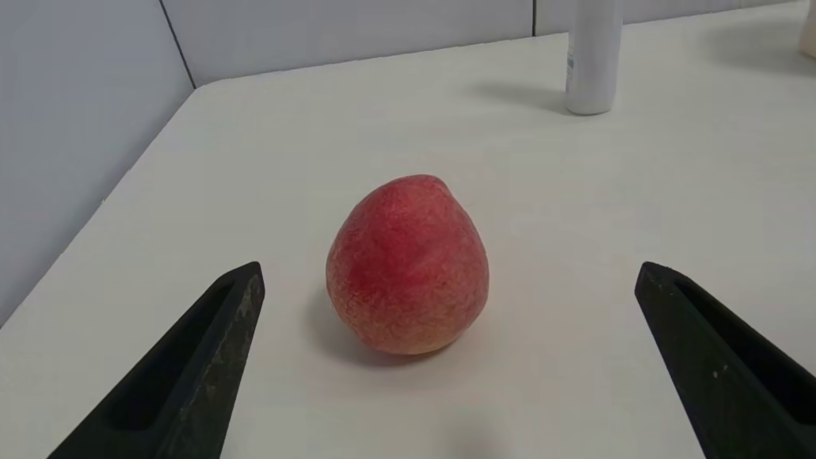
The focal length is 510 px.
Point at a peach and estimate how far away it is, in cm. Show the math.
Pixel: (409, 265)
Edge pixels: (357, 204), (457, 337)
Size in pixels = sqrt((457 - 357)^2 + (337 - 204)^2) = 166 px
Physical size ≈ 7.1 cm
Depth = focal length * physical size / size in pixels = 510 * 7.1 / 166 = 21.8 cm
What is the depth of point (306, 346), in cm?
25.5
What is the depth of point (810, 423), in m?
0.08
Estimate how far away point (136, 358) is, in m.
0.27
